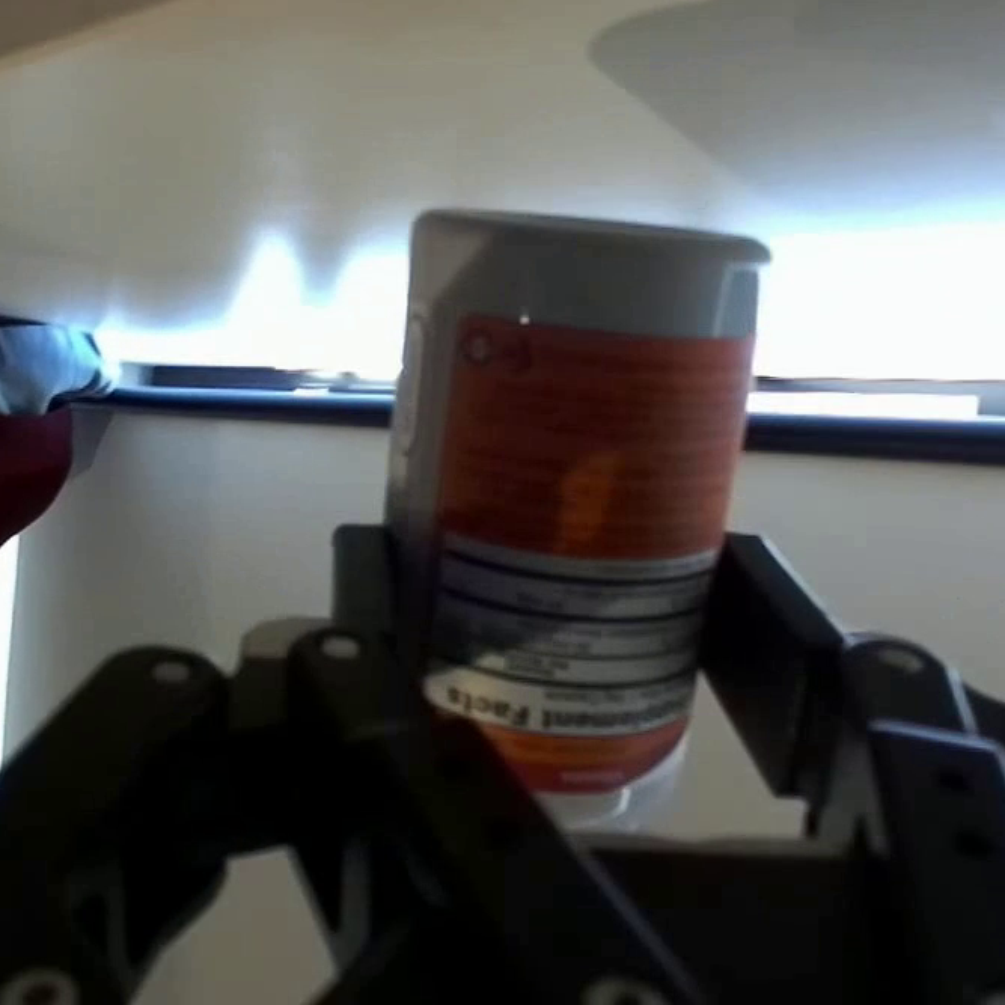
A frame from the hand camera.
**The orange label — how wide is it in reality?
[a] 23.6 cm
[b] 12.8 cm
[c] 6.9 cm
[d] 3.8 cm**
d

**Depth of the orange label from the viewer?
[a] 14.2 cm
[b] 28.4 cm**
a

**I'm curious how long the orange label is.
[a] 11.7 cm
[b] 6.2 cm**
b

